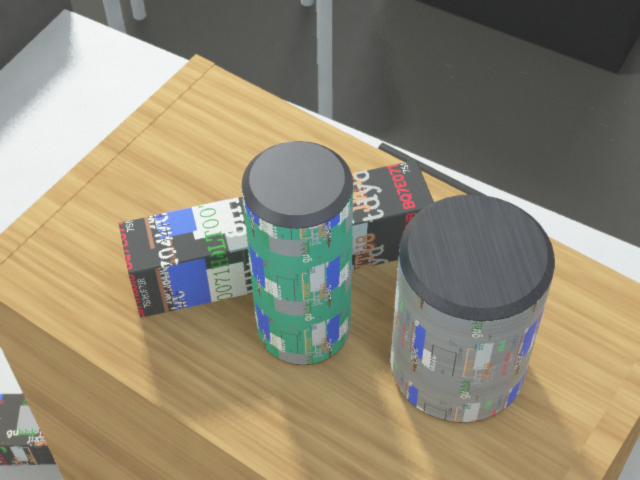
Estimate the can at column 468, row 305's real width, not how big it looks in the image. Measure in inches. Leave out the unit. -> 2.8
